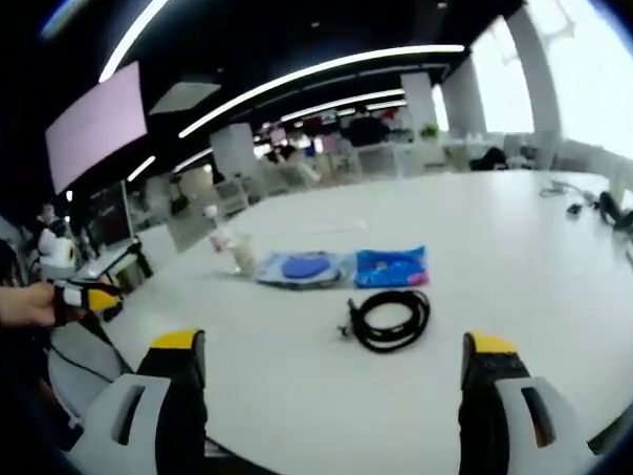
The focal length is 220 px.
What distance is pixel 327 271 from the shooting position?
1.418ft

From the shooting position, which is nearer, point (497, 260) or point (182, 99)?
point (497, 260)

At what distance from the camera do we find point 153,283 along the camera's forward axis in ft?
2.026

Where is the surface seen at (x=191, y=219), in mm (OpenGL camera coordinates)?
(-2949, 413, -4621)

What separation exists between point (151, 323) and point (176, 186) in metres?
5.555

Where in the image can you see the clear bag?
(304,268)

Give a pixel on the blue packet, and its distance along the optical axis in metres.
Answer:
[392, 265], 0.381 metres

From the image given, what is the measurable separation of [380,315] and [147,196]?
5.791 metres

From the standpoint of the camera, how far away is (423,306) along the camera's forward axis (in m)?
0.275

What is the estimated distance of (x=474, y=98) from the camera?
292.2cm

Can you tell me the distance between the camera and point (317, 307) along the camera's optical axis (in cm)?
35.3

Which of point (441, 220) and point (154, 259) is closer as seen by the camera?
point (441, 220)

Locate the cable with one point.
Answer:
(391, 320)

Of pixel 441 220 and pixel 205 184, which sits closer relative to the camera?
pixel 441 220

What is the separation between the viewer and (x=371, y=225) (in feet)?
1.980

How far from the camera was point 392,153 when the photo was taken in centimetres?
208.8

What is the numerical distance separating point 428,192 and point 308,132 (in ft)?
9.955

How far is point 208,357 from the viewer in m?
0.290

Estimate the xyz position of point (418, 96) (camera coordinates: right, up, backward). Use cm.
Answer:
(243.9, 345.8, -421.6)

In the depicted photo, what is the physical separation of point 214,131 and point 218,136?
194 mm
